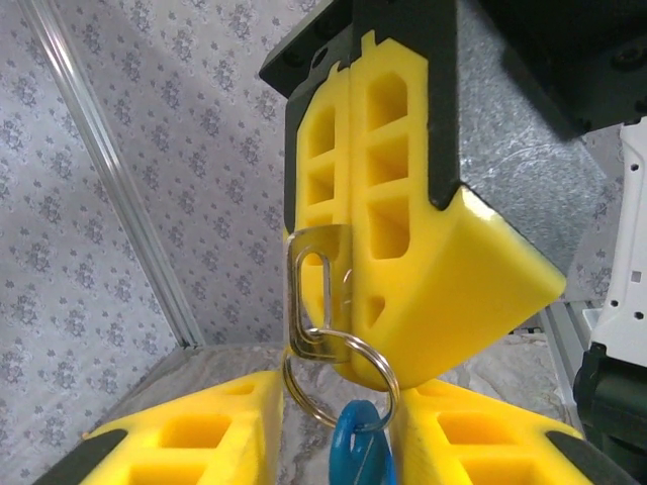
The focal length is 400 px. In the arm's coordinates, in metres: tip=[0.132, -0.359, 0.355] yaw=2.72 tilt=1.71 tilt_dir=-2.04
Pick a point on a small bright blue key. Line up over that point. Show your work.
Small bright blue key: at (362, 462)
Spot straight below the gripper: (334, 392)
Offset right in the image ≈ 0.004 m
Offset up in the image ≈ -0.011 m
Image right, in the arm's axes = (cos(yaw), sin(yaw)) = (cos(2.72), sin(2.72)) = (-0.912, 0.409)
Image up, in the arm's axes = (-sin(yaw), cos(yaw)) = (-0.409, -0.912)
Move = offset right · image right + offset up · image up = 0.004 · (-0.912, 0.409) + (-0.011) · (-0.409, -0.912) = (0.001, 0.012) m
Target = tip + move = (0.132, -0.359) + (0.001, 0.012) = (0.133, -0.347) m
Length of the move = √(0.001² + 0.012²) = 0.012 m
Lined up already (within 0.02 m)? 0.012 < 0.02, so yes
